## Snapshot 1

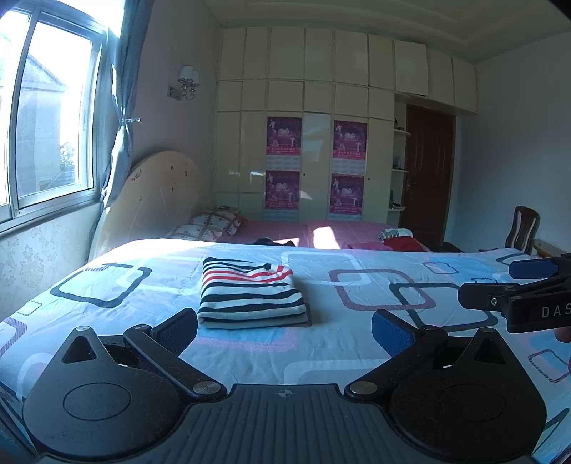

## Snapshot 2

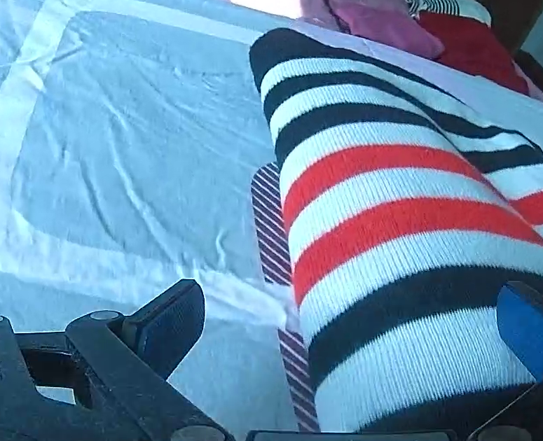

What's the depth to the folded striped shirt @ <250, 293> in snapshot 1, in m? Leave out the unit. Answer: 0.54
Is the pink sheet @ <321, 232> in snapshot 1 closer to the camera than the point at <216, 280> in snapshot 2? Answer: No.
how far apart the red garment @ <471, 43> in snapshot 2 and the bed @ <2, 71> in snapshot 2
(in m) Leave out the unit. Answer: 1.31
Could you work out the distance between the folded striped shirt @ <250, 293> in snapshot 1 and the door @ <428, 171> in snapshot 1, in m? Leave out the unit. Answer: 3.74
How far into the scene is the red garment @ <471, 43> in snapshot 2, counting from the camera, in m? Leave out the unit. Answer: 1.31
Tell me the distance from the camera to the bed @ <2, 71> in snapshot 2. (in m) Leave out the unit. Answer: 0.29
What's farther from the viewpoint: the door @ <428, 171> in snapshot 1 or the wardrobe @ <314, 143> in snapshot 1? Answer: door
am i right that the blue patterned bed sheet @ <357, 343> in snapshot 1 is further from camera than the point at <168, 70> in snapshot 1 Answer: No.
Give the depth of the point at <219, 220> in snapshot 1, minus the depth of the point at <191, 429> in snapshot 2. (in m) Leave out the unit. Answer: 2.13
